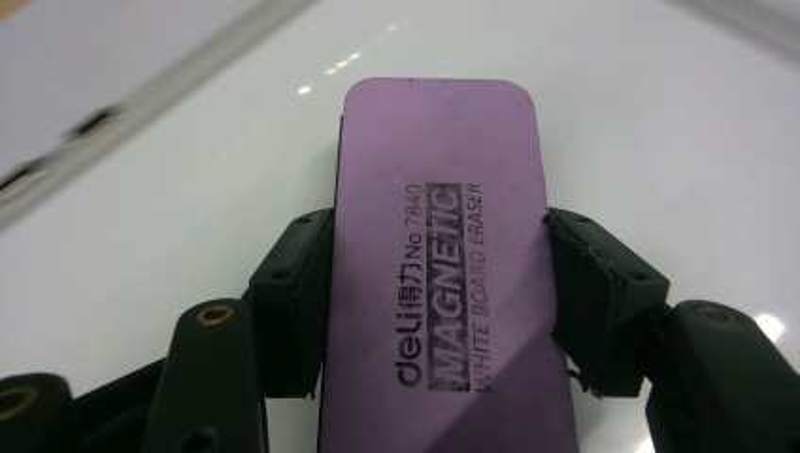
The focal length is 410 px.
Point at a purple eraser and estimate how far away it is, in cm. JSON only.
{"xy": [448, 382], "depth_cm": 7.6}
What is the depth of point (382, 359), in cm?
7.7
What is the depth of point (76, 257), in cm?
13.7
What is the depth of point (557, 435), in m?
0.074
